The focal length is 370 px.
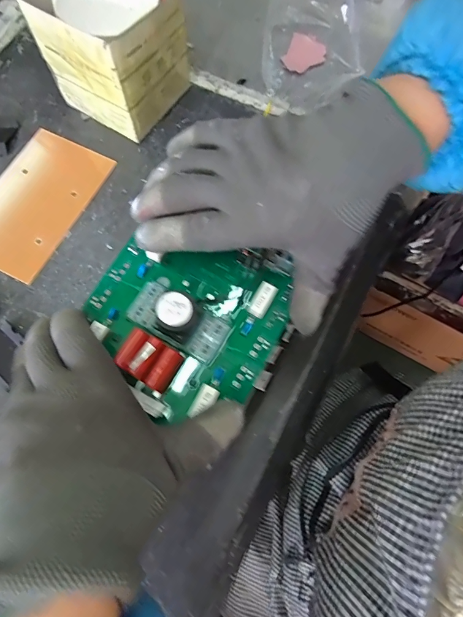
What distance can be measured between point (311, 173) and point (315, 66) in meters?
0.347

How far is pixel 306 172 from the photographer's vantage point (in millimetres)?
209

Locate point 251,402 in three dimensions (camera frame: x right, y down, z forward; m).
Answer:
(0.018, 0.083, 0.323)

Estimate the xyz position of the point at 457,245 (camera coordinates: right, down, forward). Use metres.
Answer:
(0.461, -0.128, 0.755)

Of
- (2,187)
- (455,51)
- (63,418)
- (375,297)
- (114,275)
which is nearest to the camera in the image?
(63,418)

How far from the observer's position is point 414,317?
91.9 centimetres

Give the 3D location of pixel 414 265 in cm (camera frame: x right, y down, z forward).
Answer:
(38.1, -8.8, 76.8)

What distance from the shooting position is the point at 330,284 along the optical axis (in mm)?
239

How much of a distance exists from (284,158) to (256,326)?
0.344 ft

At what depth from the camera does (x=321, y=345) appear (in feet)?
1.114

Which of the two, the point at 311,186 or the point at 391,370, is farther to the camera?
the point at 391,370

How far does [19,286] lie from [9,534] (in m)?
0.270

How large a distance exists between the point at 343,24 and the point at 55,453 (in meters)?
0.554

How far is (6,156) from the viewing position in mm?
410

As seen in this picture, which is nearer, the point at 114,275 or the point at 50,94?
the point at 114,275

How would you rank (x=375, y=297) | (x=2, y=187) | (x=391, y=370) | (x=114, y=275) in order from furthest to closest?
(x=391, y=370) > (x=375, y=297) > (x=2, y=187) > (x=114, y=275)

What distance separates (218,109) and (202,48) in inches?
3.77

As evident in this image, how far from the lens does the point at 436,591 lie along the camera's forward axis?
0.544 ft

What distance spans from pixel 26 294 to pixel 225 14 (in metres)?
0.442

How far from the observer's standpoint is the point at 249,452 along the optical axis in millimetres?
308

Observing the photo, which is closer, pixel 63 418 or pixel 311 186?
pixel 63 418

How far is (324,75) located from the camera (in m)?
0.461

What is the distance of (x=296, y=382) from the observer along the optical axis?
0.329 metres
